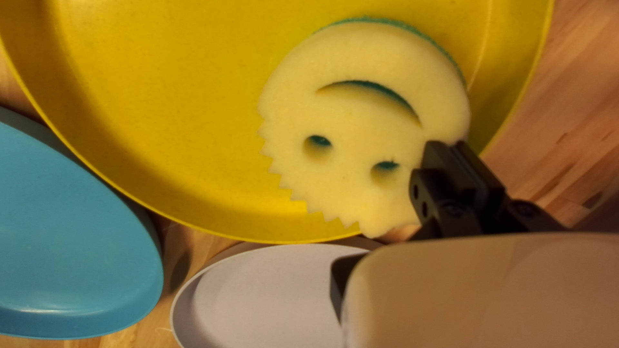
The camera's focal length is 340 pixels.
[request] Does the pale yellow smiley sponge measure less than 170 mm from side to side?
[1] Yes
[2] No
[reply] [1]
[request] In this picture, how far from the camera is the pale yellow smiley sponge?
[1] 156 mm
[2] 305 mm
[3] 111 mm
[4] 218 mm
[reply] [1]
